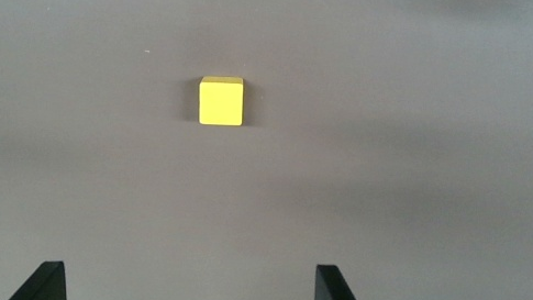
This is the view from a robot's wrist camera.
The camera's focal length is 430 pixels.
<question>Quick check: width of the yellow block @ [221, 91]?
1: 9 centimeters
2: 5 centimeters</question>
<answer>2: 5 centimeters</answer>
<question>What's the z-distance of the yellow block @ [221, 91] from the camera?
1: 103 centimeters
2: 218 centimeters
3: 49 centimeters</question>
<answer>3: 49 centimeters</answer>
